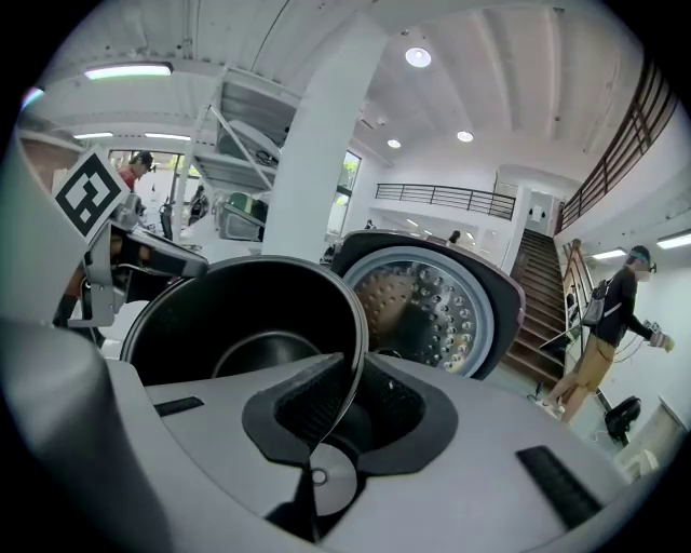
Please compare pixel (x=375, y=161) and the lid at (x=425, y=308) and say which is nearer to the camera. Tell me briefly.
Should be the lid at (x=425, y=308).
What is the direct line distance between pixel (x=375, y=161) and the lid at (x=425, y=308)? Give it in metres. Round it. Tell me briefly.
It comes to 7.7 m.
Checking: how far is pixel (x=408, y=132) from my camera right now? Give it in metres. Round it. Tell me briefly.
Around 4.7 m.
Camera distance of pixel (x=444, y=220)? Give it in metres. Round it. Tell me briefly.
Approximately 5.1 m.
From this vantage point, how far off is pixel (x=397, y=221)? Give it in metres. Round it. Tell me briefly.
Its depth is about 6.3 m.
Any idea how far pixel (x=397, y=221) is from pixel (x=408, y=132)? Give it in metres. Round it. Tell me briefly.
approx 3.5 m
